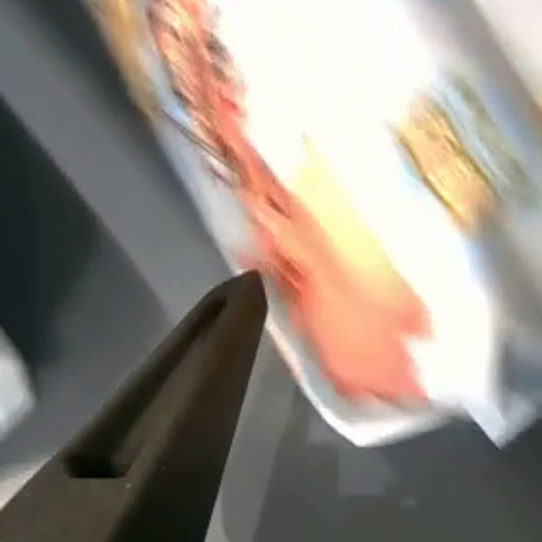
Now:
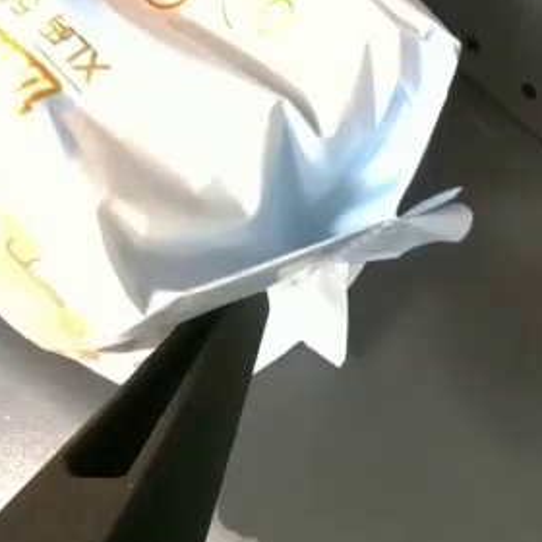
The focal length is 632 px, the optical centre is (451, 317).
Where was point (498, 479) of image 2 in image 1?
out of view
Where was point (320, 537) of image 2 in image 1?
[482, 507]
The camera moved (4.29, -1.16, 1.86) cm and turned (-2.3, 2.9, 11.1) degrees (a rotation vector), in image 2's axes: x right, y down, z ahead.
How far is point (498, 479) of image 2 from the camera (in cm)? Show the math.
In image 1: out of view, so can't triangulate
Depth ~ 18.2 cm
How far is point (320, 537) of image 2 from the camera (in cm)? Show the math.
In image 1: (482, 507)
Lens distortion: small
With the camera's turn undone = (482, 507) rotated by (2.3, -2.9, -11.1) degrees = (483, 473)
Disparity in x = 483 - 320 = 163 px
Pixels from centre = 483 - 451 = 32 px
Depth = (focal length * move right - pixels from centre * move ahead) / disparity = (632 * 4.29 - 32 * 1.86) / 163 = (2711.28 - 59.52) / 163 = 2651.76 / 163 = 16.3 cm
